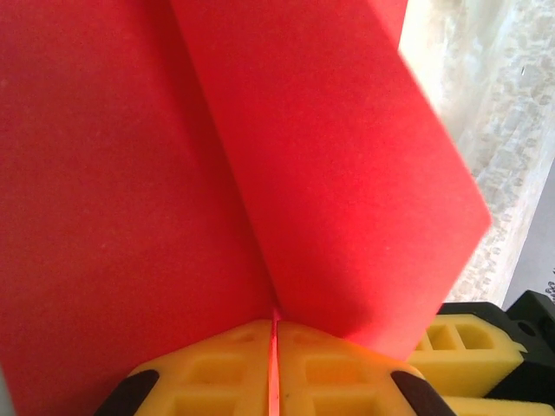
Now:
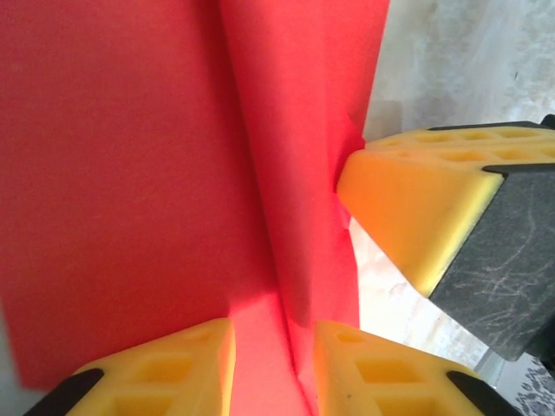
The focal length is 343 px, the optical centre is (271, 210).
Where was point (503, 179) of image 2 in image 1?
out of view
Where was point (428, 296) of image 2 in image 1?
moved
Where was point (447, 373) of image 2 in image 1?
on the gripper
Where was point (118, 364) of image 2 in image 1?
on the gripper
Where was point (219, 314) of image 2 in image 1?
moved
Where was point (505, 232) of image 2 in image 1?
out of view
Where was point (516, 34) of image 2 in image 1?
[526, 27]
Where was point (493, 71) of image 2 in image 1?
[506, 62]
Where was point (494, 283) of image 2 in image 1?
out of view
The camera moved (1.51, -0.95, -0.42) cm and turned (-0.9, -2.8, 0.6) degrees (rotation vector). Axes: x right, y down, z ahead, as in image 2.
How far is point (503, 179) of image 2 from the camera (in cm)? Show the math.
Same point in image 1: out of view, so can't triangulate
Depth: about 6.1 cm
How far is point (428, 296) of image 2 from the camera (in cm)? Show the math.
Same point in image 1: it moved, so can't triangulate
Depth: about 7.3 cm
